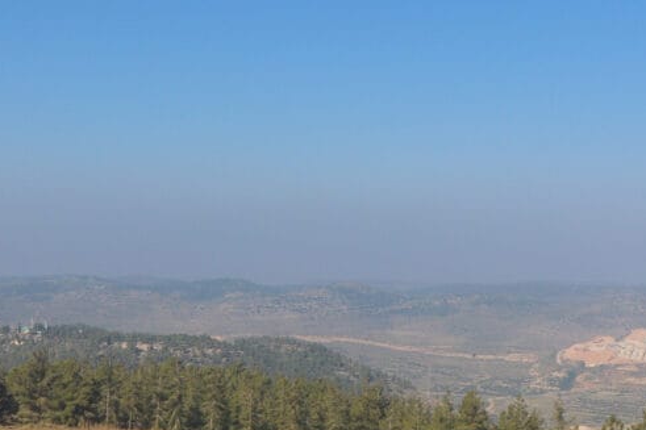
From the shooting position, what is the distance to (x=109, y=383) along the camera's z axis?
70.5 meters

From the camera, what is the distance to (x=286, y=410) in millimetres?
71040

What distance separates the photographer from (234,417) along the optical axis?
71.8m

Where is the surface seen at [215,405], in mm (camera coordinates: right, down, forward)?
(-8986, 15954, 71331)

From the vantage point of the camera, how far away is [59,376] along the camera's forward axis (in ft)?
212

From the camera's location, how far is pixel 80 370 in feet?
218

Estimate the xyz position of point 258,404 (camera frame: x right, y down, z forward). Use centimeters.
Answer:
(-548, 1614, 7302)

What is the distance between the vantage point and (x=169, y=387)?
71704 mm

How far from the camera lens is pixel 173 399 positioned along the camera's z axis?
230 ft

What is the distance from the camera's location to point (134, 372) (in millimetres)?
75598

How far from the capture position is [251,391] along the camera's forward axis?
73.9m
